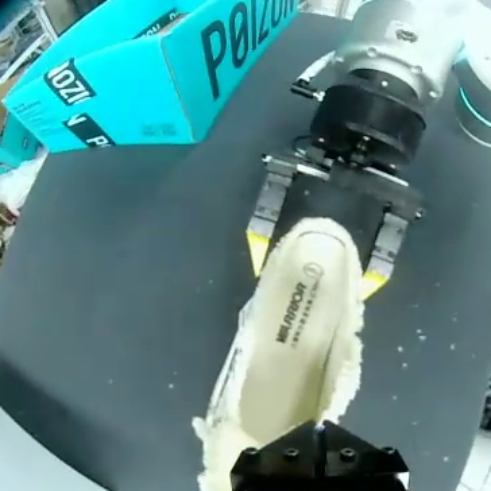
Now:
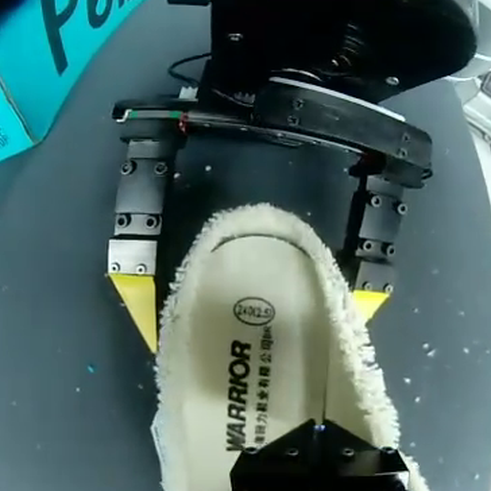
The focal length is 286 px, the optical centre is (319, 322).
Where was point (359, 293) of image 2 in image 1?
[368, 273]
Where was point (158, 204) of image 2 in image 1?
[279, 206]
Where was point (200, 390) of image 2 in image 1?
[273, 302]
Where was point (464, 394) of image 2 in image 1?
[446, 380]
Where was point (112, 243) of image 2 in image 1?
[253, 218]
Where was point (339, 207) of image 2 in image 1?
[378, 230]
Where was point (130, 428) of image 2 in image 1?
[221, 317]
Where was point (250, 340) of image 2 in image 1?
[307, 284]
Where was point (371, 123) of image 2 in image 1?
[384, 185]
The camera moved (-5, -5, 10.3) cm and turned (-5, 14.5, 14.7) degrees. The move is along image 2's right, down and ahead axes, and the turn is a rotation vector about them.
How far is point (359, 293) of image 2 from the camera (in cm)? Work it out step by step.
In image 1: (368, 273)
Lens distortion: small
With the camera's turn undone = (368, 273) rotated by (5, -14.5, -14.7) degrees = (279, 246)
Disparity in x = 279 − 359 = -80 px
Pixels from centre = 279 − 319 = -40 px
Depth = (focal length × move right − pixels from centre × move ahead) / disparity = (286 × (-5) − (-40) × 10.3) / (-80) = (-1430 − (-412)) / (-80) = -1018 / (-80) = 12.7 cm
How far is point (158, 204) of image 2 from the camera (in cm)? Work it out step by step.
In image 1: (279, 206)
Lens distortion: too large to triangulate
Estimated depth ≈ 8.7 cm
